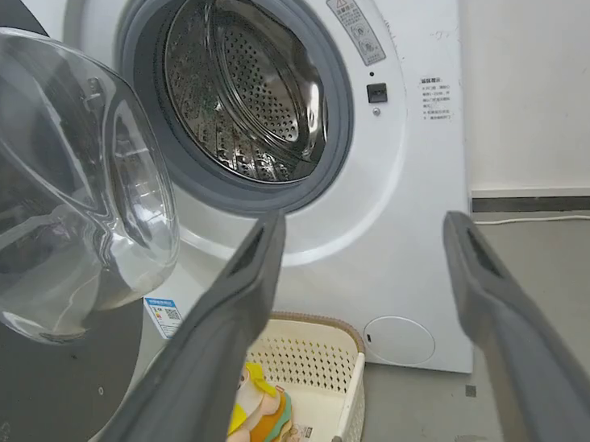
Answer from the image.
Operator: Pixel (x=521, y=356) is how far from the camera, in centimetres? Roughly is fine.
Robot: 7
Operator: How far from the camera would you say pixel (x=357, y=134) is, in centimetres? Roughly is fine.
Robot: 48
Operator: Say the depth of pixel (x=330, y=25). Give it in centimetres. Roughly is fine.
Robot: 43
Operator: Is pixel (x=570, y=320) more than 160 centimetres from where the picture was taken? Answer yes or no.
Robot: No.
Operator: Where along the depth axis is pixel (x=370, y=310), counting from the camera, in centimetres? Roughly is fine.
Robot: 61
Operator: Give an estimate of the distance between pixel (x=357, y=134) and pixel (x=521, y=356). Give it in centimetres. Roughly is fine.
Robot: 44
